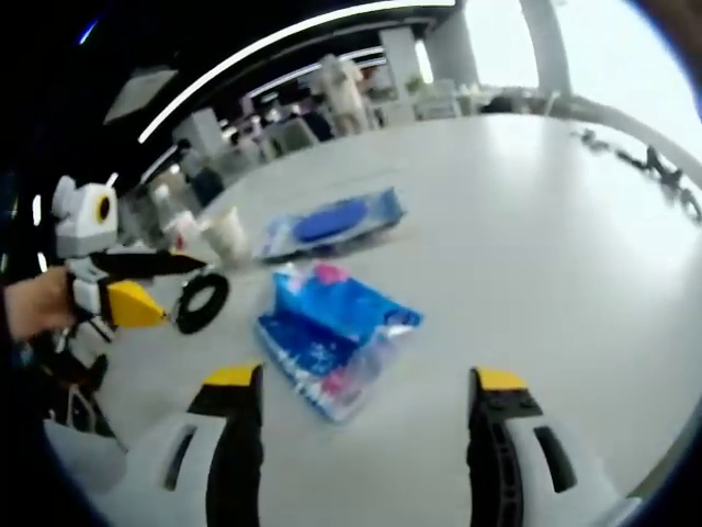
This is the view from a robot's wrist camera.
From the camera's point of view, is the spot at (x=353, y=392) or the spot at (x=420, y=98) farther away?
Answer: spot at (x=420, y=98)
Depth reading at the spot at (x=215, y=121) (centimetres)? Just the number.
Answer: 374.2
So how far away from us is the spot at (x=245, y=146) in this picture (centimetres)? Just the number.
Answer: 233.3
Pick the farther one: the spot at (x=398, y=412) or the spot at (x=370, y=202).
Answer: spot at (x=370, y=202)
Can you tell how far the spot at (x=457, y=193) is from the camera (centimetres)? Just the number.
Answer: 31.4
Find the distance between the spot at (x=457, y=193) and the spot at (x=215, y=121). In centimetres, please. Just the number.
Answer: 583.7
